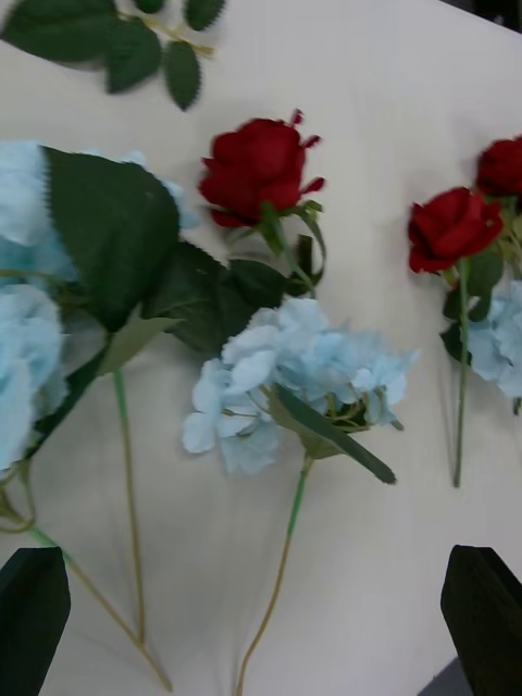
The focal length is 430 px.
Question: camera to pixel (333, 129) longer than camera to the blue flowers at (294, 381)?
(A) Yes
(B) No
Answer: A

Question: What's the as-the-crow-flies distance from the blue flowers at (294, 381) to pixel (174, 21)?
(A) 10.9 inches
(B) 6.8 inches
(C) 4.3 inches
Answer: A

Question: Judge whether pixel (165, 44) lies more than 30 inches away from the camera.
(A) No
(B) Yes
Answer: A

Question: Estimate depth: pixel (174, 21).
(A) 20.0 inches
(B) 12.1 inches
Answer: B

Question: From where the camera stands, is pixel (484, 140) or pixel (410, 115) closer?
(A) pixel (410, 115)
(B) pixel (484, 140)
Answer: A

